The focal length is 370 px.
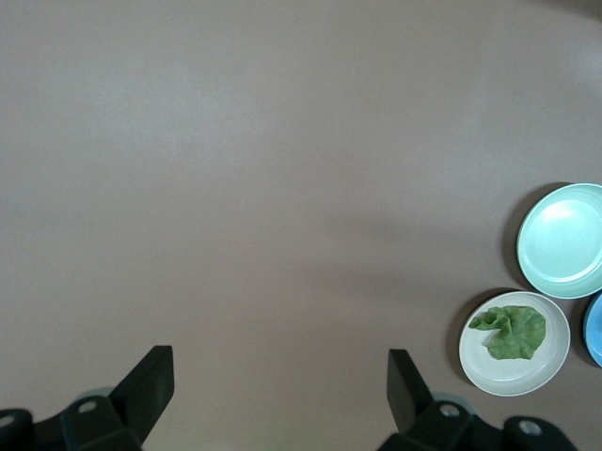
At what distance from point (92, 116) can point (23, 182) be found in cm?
15.6

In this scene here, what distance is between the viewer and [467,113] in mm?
587

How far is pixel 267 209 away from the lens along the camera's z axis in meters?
0.597

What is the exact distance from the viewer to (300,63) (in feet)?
1.845

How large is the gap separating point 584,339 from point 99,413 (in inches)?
31.07

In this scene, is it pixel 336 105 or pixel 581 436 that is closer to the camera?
pixel 336 105

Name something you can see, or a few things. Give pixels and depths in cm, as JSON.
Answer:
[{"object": "lettuce", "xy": [508, 331], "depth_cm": 63.8}]

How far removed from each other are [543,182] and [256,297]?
524mm

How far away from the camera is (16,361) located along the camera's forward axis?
0.620m

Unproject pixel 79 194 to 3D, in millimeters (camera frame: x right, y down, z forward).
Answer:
(-359, -57, 579)

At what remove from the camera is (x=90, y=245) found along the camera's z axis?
23.37 inches

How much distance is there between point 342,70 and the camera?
56.7 centimetres

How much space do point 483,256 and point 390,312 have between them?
7.36 inches

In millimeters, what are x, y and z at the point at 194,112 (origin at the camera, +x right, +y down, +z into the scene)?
(-171, -183, 567)

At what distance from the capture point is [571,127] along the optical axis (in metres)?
0.598

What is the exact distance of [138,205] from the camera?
0.587 metres

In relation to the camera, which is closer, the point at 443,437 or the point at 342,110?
the point at 443,437

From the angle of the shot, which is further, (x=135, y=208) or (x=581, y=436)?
(x=581, y=436)
